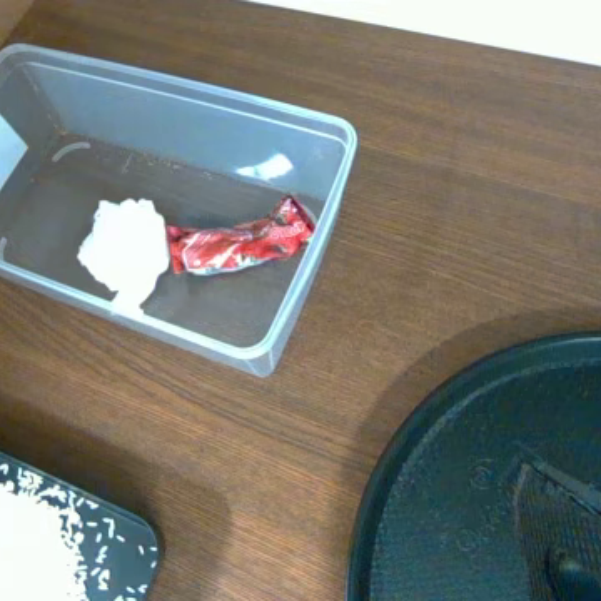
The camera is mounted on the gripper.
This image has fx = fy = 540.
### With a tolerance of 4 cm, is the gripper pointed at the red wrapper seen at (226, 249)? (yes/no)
no

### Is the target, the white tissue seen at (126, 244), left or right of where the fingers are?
left

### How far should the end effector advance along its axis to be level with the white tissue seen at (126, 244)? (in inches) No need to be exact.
14 in

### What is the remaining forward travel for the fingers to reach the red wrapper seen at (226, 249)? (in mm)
335 mm

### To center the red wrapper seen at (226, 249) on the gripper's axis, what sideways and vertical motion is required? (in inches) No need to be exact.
1 in to the left and 3 in down

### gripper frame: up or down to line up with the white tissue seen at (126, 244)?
down

